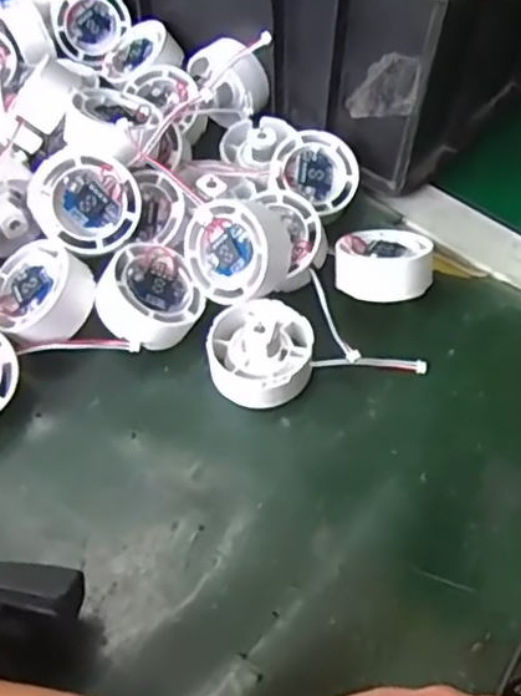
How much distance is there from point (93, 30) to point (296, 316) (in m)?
0.281

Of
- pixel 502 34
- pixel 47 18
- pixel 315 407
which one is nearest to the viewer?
pixel 315 407

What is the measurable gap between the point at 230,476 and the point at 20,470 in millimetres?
101

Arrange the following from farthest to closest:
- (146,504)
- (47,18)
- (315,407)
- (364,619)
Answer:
(47,18) > (315,407) > (146,504) > (364,619)

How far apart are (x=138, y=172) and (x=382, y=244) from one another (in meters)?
0.143

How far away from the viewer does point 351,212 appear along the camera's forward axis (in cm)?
45.9

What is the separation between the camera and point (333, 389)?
38.9cm

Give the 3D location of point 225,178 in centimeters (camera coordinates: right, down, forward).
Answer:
(-2.1, -10.5, 44.8)

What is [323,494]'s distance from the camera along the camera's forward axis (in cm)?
34.5

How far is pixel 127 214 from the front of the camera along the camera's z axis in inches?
15.50

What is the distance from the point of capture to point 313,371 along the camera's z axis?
0.390m

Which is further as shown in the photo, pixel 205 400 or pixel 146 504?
pixel 205 400

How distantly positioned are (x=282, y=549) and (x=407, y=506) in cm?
6.2

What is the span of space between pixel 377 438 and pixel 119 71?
31.8 cm

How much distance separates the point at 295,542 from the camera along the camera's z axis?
33.0cm

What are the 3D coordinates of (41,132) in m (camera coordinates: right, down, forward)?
(-0.127, -0.126, 0.425)

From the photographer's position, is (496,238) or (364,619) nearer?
(364,619)

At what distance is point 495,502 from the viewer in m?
0.348

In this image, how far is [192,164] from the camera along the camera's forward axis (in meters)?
0.452

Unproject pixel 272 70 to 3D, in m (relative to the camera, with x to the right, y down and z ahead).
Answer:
(0.008, -0.180, 0.467)

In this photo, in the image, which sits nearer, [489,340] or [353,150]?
[489,340]

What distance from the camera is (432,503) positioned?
13.52 inches

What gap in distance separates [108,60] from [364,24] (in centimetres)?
20.2
